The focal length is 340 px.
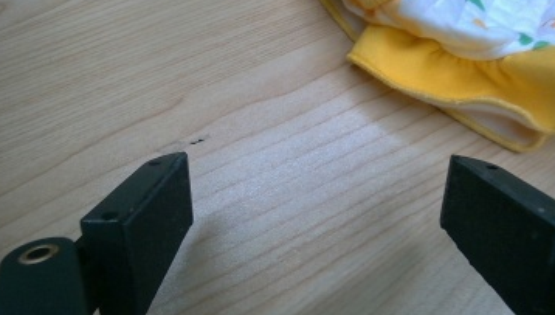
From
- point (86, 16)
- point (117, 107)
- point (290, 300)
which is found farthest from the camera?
point (86, 16)

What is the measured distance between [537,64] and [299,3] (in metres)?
0.103

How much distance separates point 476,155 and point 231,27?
11.7 centimetres

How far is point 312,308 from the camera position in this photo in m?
0.100

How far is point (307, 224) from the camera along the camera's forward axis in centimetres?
11.2

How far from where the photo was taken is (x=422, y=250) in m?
0.109

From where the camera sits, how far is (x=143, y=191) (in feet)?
0.241

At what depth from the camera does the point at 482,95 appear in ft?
0.417

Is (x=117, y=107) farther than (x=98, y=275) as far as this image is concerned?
Yes

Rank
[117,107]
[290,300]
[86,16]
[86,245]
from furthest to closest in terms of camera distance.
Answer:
[86,16] → [117,107] → [290,300] → [86,245]

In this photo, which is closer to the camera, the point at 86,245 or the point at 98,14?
the point at 86,245

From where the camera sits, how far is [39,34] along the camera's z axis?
0.489 ft

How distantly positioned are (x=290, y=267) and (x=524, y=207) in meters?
0.065

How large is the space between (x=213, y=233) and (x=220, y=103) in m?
0.052

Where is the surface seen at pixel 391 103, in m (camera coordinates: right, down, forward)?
(0.047, -0.022, 0.136)

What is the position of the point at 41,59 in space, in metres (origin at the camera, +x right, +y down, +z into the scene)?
(-0.100, -0.041, 0.142)

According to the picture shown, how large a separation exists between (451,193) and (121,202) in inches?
3.16

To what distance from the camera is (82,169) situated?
11.9cm

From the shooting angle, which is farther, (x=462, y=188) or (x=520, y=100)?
(x=520, y=100)

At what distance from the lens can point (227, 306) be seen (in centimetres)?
10.0

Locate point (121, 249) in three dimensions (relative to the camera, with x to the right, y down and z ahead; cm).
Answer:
(-2.9, 1.7, 6.4)

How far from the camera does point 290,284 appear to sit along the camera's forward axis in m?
0.103

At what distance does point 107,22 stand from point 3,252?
104 mm
